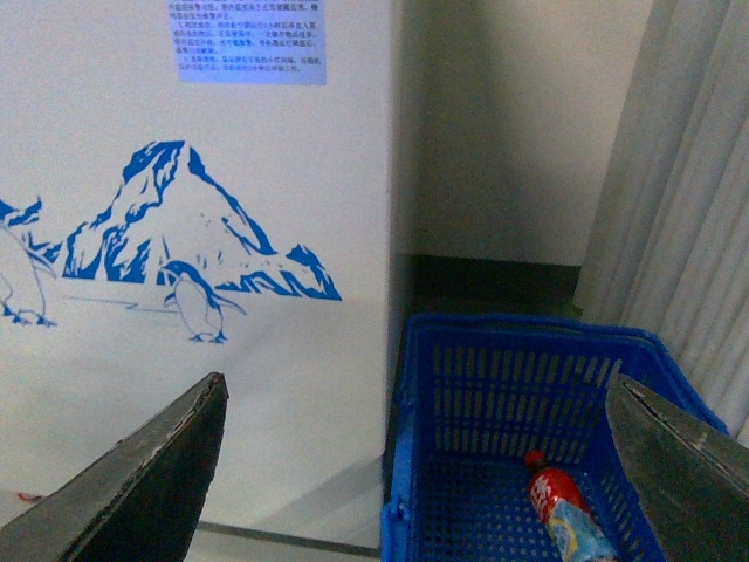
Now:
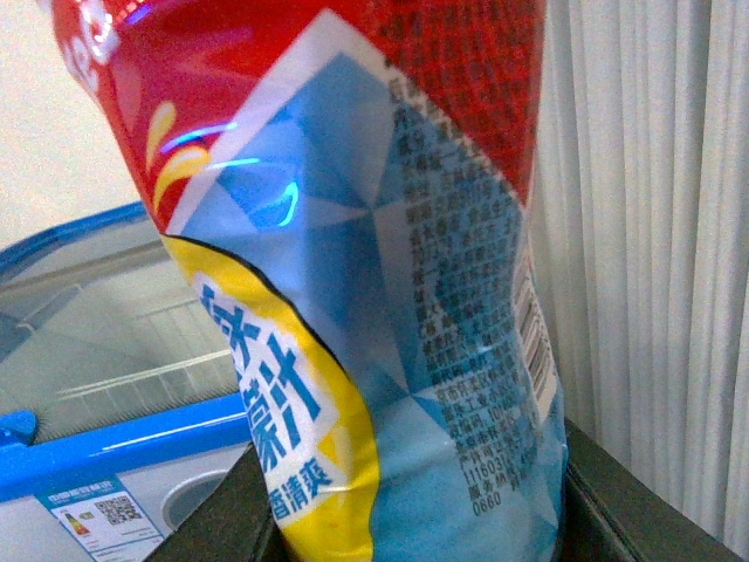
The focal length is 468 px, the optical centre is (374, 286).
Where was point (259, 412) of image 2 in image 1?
moved
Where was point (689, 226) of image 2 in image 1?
out of view
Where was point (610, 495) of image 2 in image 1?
on the gripper
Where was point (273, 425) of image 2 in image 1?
moved
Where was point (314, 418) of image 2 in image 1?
moved
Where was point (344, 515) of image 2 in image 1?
out of view
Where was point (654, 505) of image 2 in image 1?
on the gripper
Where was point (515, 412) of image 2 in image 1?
moved
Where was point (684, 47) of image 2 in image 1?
out of view
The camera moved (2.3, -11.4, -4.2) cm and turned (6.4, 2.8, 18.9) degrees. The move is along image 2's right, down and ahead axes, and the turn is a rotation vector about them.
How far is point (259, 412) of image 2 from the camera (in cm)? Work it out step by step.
In image 1: it moved, so can't triangulate
Depth ~ 6.5 cm
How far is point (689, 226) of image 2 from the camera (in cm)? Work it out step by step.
In image 1: out of view, so can't triangulate
Depth ~ 42.6 cm
